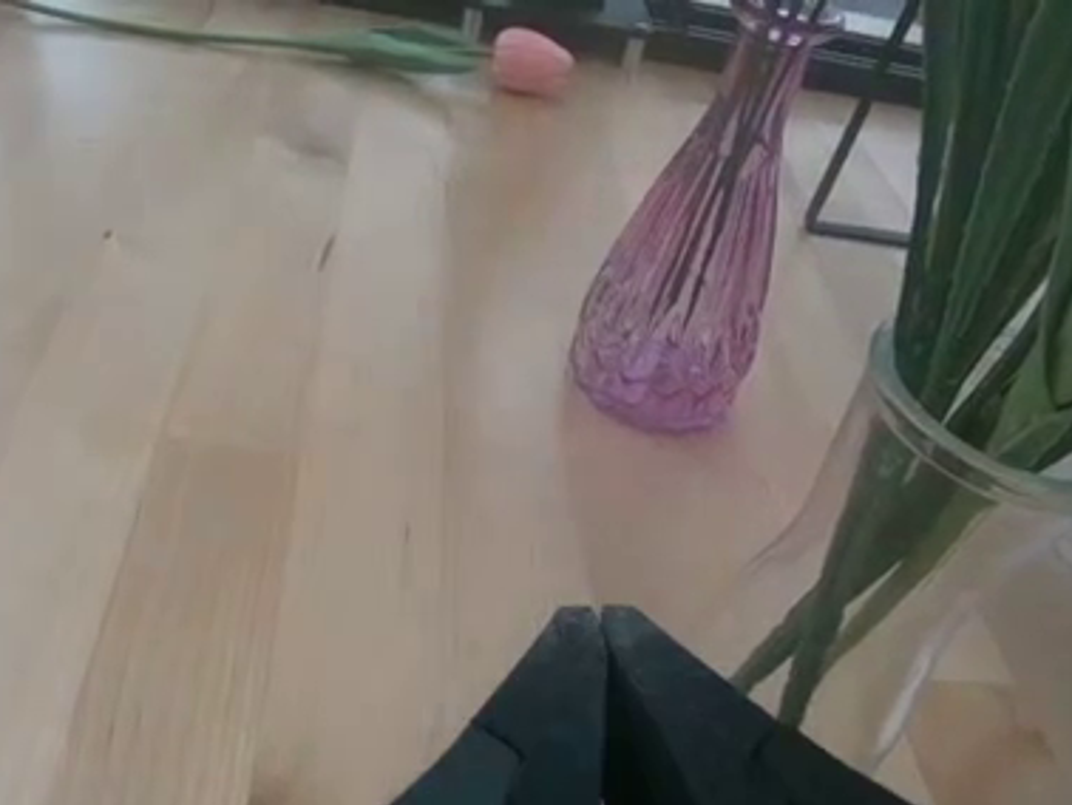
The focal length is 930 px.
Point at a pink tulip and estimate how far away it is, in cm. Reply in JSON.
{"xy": [528, 69], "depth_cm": 51.8}
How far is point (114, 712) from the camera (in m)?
0.23
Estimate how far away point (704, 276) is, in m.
0.31
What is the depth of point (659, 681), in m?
0.08
